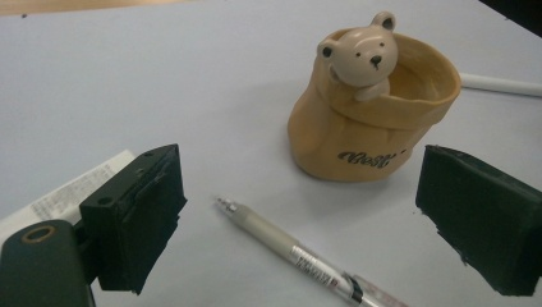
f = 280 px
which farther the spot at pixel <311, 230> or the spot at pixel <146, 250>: spot at pixel <311, 230>
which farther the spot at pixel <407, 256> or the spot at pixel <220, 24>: spot at pixel <220, 24>
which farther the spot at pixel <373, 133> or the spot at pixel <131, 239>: spot at pixel <373, 133>
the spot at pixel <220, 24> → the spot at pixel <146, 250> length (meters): 0.278
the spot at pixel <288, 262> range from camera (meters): 0.155
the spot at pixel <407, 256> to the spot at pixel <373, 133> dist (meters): 0.080
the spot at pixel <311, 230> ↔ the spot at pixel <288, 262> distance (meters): 0.025
